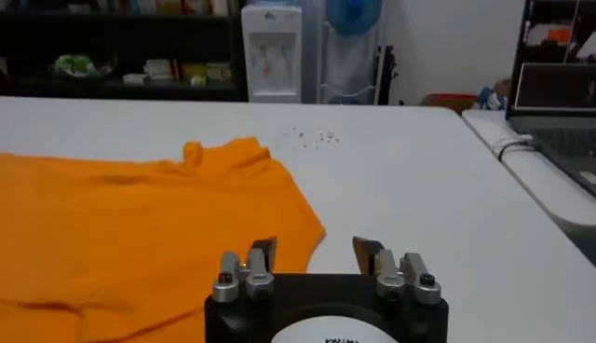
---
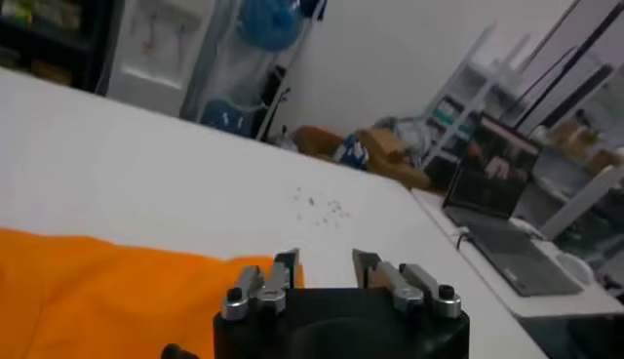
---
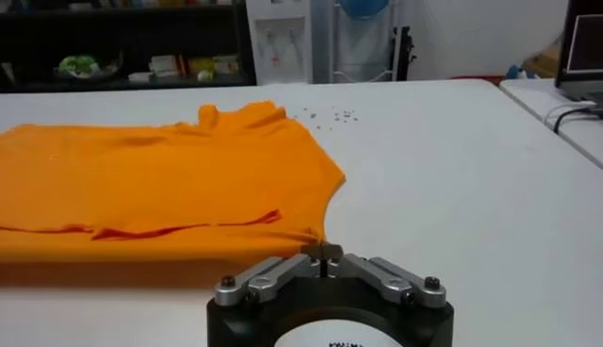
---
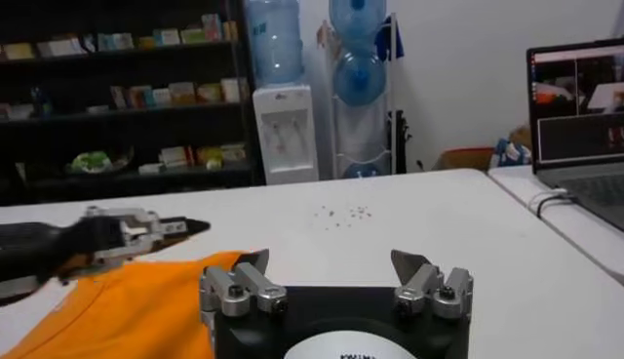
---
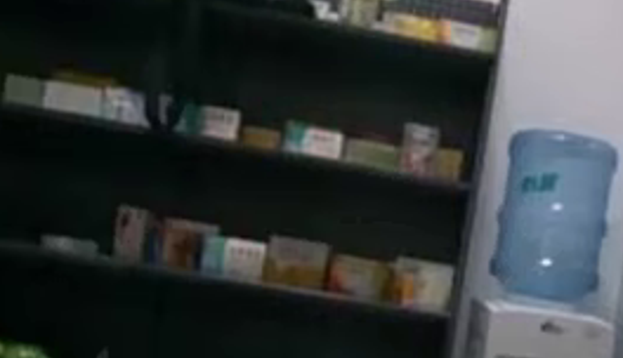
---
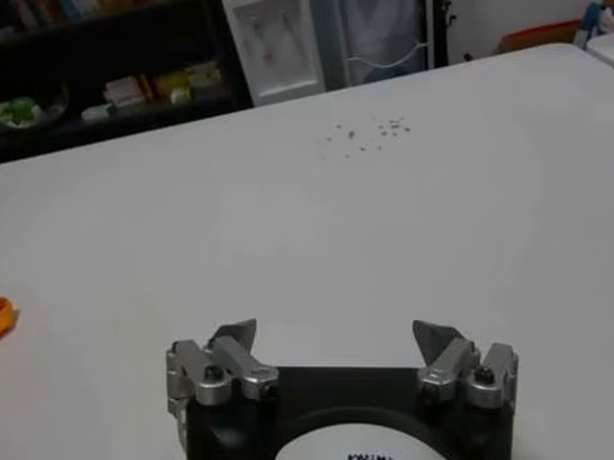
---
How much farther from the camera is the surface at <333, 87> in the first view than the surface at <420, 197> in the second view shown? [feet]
4.1 ft.
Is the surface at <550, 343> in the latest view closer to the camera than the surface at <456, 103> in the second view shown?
Yes.
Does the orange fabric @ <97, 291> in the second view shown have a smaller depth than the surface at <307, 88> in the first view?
Yes.
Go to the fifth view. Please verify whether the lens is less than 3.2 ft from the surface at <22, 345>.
No.
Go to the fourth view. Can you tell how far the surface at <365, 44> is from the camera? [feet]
5.3 ft.
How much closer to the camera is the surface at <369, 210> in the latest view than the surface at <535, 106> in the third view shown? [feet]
0.3 ft.
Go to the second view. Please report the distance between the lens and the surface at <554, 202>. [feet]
7.4 ft.
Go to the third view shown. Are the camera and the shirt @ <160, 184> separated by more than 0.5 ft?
Yes.
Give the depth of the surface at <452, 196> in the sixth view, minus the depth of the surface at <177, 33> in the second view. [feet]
-3.0 ft.
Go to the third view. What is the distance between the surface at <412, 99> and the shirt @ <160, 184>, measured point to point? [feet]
1.4 ft.
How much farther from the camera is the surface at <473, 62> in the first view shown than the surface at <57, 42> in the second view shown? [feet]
2.3 ft.
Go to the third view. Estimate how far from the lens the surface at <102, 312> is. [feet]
0.8 ft.
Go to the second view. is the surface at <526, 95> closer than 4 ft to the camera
No.
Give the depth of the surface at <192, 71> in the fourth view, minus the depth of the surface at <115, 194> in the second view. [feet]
5.3 ft.
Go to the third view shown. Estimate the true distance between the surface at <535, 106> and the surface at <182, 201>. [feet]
1.8 ft.
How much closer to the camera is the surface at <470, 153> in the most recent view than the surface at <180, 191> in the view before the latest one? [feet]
5.6 ft.
